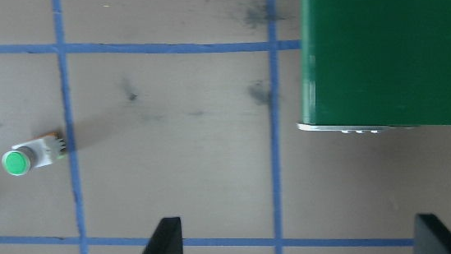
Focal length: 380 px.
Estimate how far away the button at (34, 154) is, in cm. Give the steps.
True size ≈ 3.1 cm
Endpoints: (29, 140), (39, 167)
Size in pixels = sqrt((39 - 29)^2 + (167 - 140)^2) = 29 px
Distance = focal length * true size / size in pixels = 380 * 3.1 / 29 = 40.6 cm
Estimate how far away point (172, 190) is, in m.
0.453
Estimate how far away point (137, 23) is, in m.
0.424
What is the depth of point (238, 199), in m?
0.452
